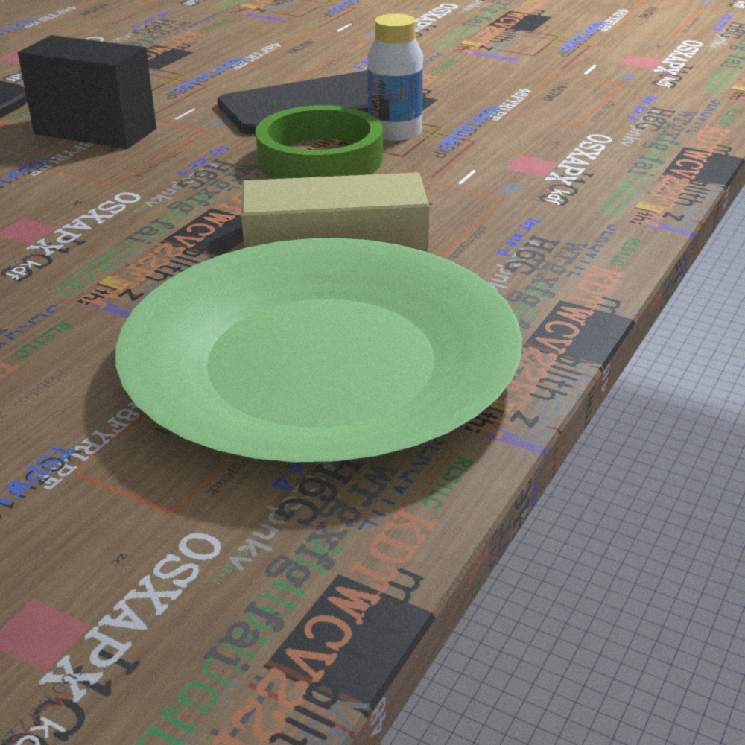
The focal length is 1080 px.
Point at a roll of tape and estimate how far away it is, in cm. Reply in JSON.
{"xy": [319, 128], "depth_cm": 83.8}
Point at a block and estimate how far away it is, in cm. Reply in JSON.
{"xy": [337, 209], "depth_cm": 67.2}
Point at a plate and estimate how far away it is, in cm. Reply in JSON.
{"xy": [318, 349], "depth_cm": 59.5}
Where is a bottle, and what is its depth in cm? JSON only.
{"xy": [395, 77], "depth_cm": 81.1}
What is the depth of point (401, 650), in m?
0.427
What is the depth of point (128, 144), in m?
0.831
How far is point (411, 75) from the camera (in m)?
0.814
